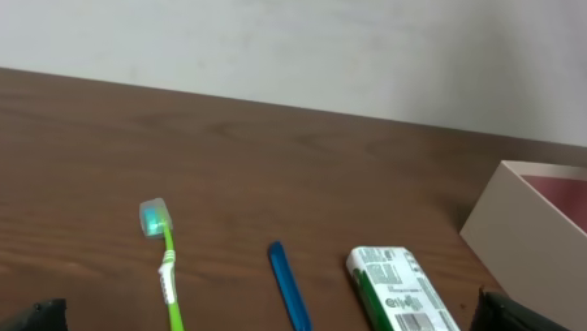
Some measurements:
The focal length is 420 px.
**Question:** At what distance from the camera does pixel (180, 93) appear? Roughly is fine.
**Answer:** Around 23 in.

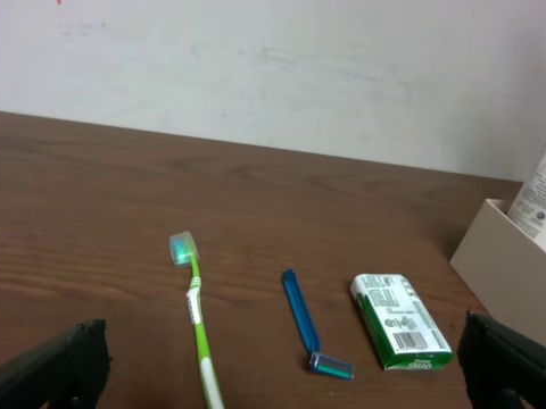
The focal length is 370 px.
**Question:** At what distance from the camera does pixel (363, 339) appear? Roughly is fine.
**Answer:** Around 12 in.

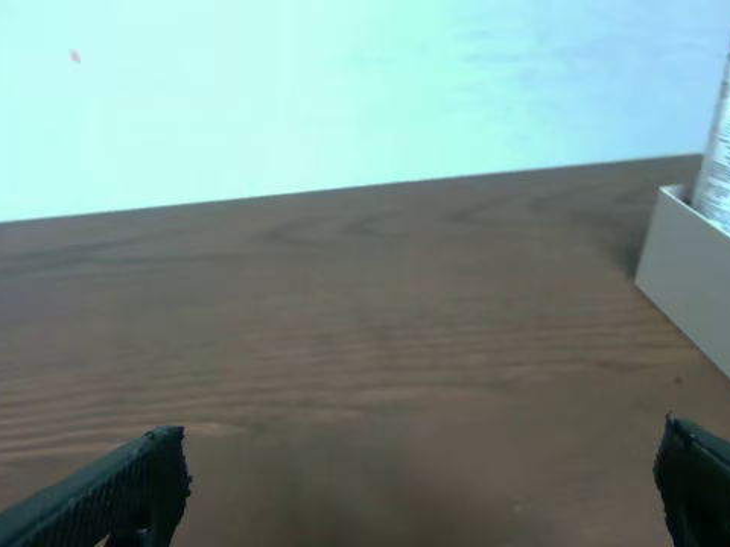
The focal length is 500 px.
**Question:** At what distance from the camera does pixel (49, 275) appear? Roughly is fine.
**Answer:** Around 19 in.

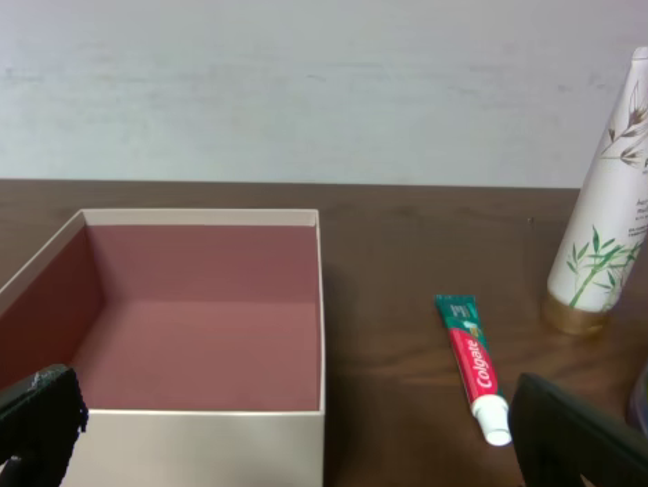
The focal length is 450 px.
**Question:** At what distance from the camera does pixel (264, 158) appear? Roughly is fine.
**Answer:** Around 23 in.

